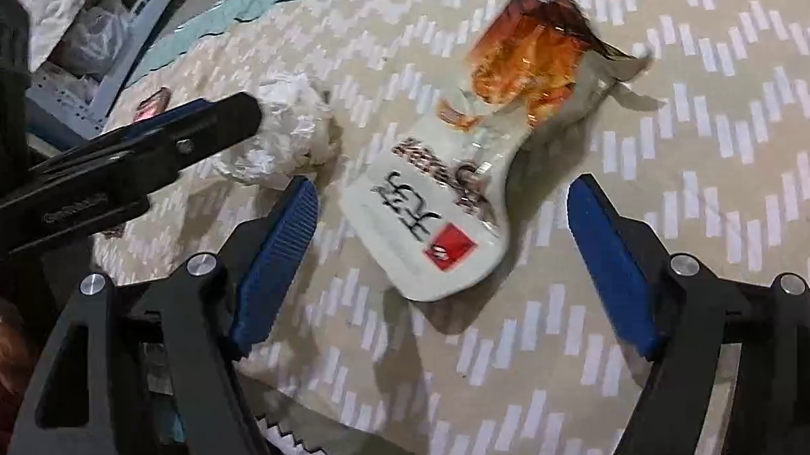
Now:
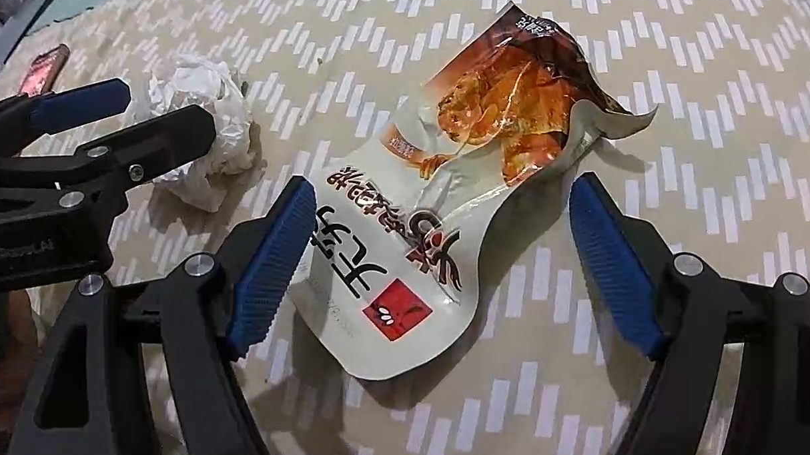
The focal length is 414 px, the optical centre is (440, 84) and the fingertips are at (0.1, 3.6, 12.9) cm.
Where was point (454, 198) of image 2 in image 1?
[489, 150]
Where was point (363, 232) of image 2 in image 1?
[421, 188]
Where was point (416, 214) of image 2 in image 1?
[460, 166]
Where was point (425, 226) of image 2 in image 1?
[467, 175]
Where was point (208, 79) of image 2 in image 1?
[287, 90]
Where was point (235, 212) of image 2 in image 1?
[325, 190]
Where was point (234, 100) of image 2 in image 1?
[309, 102]
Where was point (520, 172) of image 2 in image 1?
[540, 120]
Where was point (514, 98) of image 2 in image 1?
[530, 59]
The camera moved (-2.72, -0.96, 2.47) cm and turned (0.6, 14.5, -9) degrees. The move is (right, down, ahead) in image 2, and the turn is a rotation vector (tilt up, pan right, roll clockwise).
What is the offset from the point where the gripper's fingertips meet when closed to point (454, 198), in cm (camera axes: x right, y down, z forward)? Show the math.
Match in image 1: (489, 150)
Lens distortion: small
With the camera's turn undone = (489, 150) rotated by (-0.6, -14.5, 9) degrees = (373, 153)
Shift in x = 373 − 454 = -81 px
Pixels from centre = 373 − 440 = -67 px
Depth = (focal length × move right − pixels from centre × move ahead) ÷ shift = (414 × (-2.72) − (-67) × 2.47) ÷ (-81) = (-1126.08 − (-165.49)) ÷ (-81) = -960.59 ÷ (-81) = 11.9 cm
Right of the camera = (x − centre x) × depth ÷ focal length = (454 − 440) × 11.9 ÷ 414 = 0.4 cm
Down from the camera = (y − centre y) × depth ÷ focal length = (198 − 84) × 11.9 ÷ 414 = 3.3 cm
From the fingertips = (right, down, depth) − fingertips = (0.4, 3.3, 11.9) − (0.1, 3.6, 12.9) = (0.3, -0.3, -1.0) cm
Between the fingers? yes
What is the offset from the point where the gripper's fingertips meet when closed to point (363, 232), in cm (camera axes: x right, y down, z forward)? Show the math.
Match in image 1: (421, 188)
Lens distortion: small
With the camera's turn undone = (421, 188) rotated by (-0.6, -14.5, 9) degrees = (295, 185)
Shift in x = 295 − 363 = -68 px
Pixels from centre = 295 − 440 = -145 px
Depth = (focal length × move right − pixels from centre × move ahead) ÷ shift = (414 × (-2.72) − (-145) × 2.47) ÷ (-68) = (-1126.08 − (-358.15)) ÷ (-68) = -767.93 ÷ (-68) = 11.3 cm
Right of the camera ≈ -2.3 cm
Down from the camera ≈ 4.3 cm
From the fingertips = (right, down, depth) − fingertips = (-2.3, 4.3, 11.3) − (0.1, 3.6, 12.9) = (-2.4, 0.7, -1.6) cm
Between the fingers? maybe
